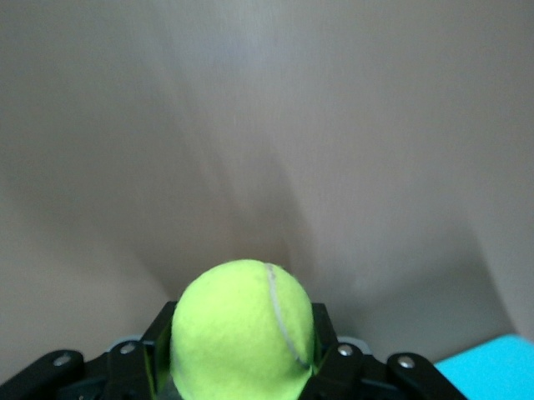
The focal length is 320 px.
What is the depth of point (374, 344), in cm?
18.0
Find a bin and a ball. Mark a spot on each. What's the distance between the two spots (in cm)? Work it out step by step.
Bin: pixel (492, 371), depth ~ 17.6 cm
Ball: pixel (242, 329), depth ~ 11.7 cm
Difference across the image ~ 14.1 cm
Depth difference = 17.6 - 11.7 = 5.9 cm
Straight-line distance = sqrt(difference across the image**2 + depth difference**2) = sqrt(14.1**2 + 5.9**2) = 15.3 cm
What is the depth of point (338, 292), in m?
0.18
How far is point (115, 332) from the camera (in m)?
0.18
